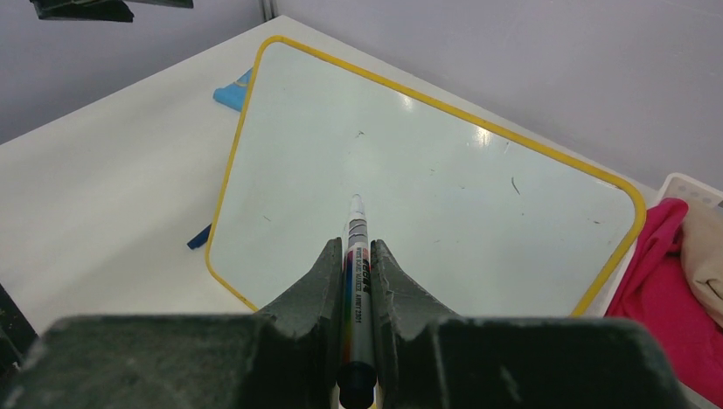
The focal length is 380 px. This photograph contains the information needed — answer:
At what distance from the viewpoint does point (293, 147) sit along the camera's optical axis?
14.13 inches

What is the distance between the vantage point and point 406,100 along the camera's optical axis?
0.983 ft

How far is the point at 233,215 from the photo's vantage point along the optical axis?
41.2cm

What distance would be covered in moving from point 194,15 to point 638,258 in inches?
34.43

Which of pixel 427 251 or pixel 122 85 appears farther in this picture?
pixel 122 85

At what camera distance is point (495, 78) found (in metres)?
0.662

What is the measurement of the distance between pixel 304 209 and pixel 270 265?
81 mm

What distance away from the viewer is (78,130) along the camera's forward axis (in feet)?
2.024

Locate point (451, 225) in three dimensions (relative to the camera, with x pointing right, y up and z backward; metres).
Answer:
(0.070, -0.016, -0.295)

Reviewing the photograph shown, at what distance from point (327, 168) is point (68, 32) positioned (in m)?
0.593

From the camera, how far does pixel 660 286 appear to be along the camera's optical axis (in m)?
0.390

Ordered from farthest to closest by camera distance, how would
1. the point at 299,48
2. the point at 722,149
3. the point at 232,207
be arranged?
the point at 722,149 → the point at 232,207 → the point at 299,48

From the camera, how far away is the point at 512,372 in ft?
0.102

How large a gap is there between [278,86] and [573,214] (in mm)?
272

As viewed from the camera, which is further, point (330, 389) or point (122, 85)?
point (122, 85)

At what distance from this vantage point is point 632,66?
20.65 inches

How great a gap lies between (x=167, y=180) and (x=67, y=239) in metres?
0.143

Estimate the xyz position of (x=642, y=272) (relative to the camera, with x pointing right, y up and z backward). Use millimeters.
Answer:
(298, -72, -397)

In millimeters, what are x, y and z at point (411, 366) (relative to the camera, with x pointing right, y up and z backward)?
(6, -20, -46)

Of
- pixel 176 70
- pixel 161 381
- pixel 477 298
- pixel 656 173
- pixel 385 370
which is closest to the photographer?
pixel 161 381

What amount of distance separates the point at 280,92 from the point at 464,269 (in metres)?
0.231

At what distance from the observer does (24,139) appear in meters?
0.600

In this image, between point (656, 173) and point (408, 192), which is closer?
point (408, 192)
